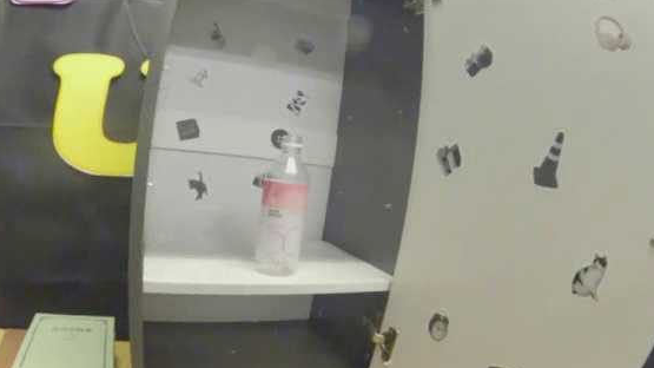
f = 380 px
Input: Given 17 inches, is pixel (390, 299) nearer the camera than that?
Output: No
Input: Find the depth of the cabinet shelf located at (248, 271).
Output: Approximately 19.0 inches.
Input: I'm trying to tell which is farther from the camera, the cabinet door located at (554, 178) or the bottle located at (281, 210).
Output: The bottle lies farther out.
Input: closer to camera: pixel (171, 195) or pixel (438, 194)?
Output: Pixel (438, 194) is the nearer one.
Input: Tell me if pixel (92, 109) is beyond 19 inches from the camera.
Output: Yes
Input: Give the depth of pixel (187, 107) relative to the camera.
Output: Approximately 25.4 inches.
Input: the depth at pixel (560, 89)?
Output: It's 12.9 inches away.
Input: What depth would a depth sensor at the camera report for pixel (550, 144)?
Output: Looks like 13.3 inches.
